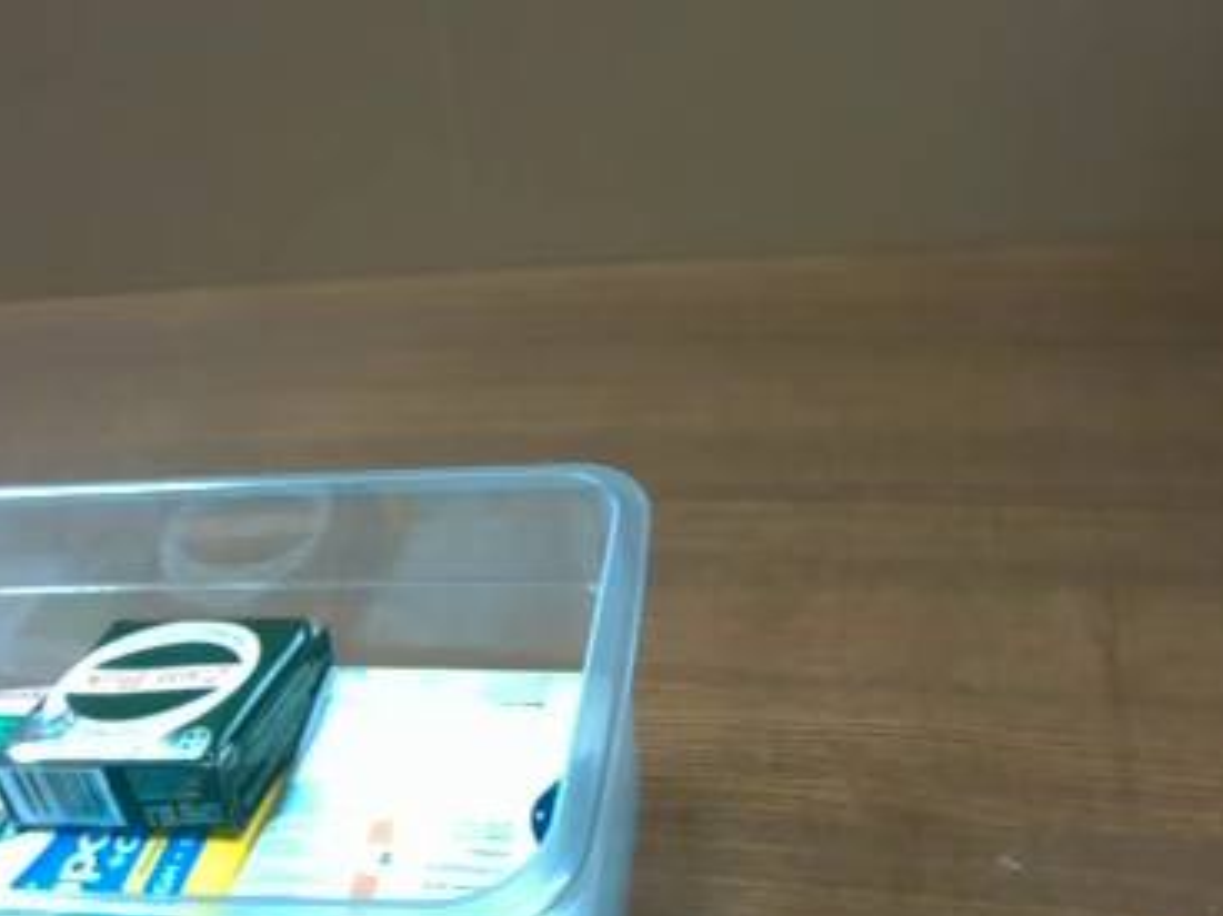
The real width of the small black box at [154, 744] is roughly 7.0 centimetres.
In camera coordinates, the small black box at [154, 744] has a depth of 26.2 centimetres.
